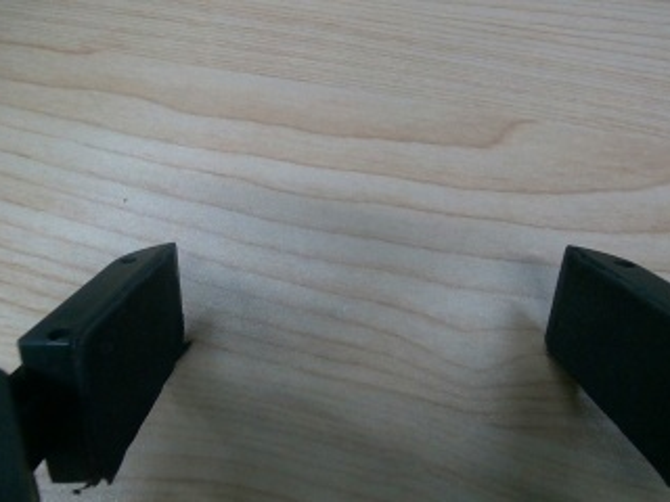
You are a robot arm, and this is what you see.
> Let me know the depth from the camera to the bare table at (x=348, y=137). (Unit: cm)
~12.7 cm
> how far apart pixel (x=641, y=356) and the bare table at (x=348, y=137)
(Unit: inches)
~3.4 in
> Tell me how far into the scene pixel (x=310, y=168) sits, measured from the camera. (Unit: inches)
~4.8 in
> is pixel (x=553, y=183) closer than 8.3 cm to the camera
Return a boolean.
False
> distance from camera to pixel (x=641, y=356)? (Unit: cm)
~7.0 cm
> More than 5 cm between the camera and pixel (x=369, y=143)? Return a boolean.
True
